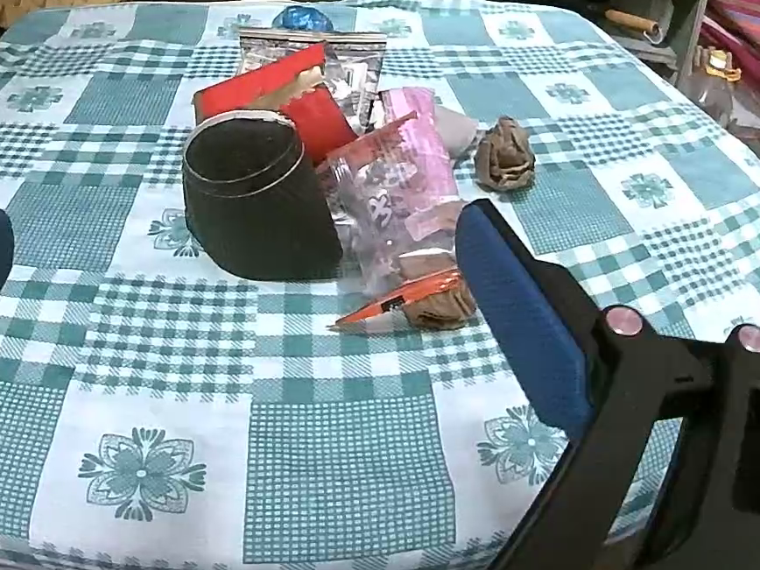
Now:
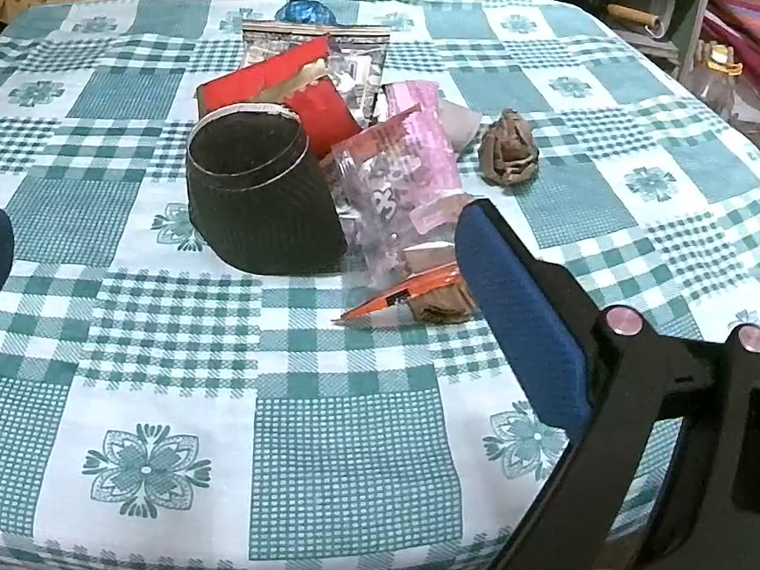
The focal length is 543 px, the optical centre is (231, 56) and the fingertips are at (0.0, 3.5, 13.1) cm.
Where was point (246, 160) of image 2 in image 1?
[242, 166]
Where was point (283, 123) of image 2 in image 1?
[279, 129]
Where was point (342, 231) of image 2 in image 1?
[338, 237]
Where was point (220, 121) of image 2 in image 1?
[217, 127]
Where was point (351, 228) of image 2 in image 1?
[347, 235]
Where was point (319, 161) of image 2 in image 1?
[314, 168]
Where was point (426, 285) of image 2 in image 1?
[421, 291]
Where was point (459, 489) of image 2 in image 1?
[452, 494]
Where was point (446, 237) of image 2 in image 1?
[441, 243]
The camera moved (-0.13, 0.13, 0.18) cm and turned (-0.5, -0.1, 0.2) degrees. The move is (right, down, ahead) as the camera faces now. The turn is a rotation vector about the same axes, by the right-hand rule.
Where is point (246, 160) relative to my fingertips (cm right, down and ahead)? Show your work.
Match in image 1: (242, 166)
Lens distortion: small
Without the rotation = (242, 166) rotated by (0.5, 0.1, -0.2) degrees = (243, 161)
Parallax in x = 243 - 246 = -3 px, too small to triangulate
Depth by eye ~ 23.9 cm
Right of the camera = (x - centre x) * depth / focal length = (246 - 231) * 23.9 / 543 = 0.7 cm
Down from the camera = (y - centre y) * depth / focal length = (160 - 56) * 23.9 / 543 = 4.6 cm
From the fingertips = (right, down, depth) - fingertips = (0.7, 4.6, 23.9) - (0.0, 3.5, 13.1) = (0.7, 1.1, 10.8) cm
Would the fingertips close on that exact spot? no
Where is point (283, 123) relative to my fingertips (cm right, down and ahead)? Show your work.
Match in image 1: (279, 129)
Lens distortion: small
Without the rotation = (279, 129) rotated by (0.5, 0.1, -0.2) degrees = (280, 124)
Parallax in x = 280 - 283 = -3 px, too small to triangulate
Depth by eye ~ 25.7 cm
Right of the camera = (x - centre x) * depth / focal length = (283 - 231) * 25.7 / 543 = 2.5 cm
Down from the camera = (y - centre y) * depth / focal length = (123 - 56) * 25.7 / 543 = 3.2 cm
From the fingertips = (right, down, depth) - fingertips = (2.5, 3.2, 25.7) - (0.0, 3.5, 13.1) = (2.5, -0.3, 12.6) cm
Would the fingertips close on that exact spot? no
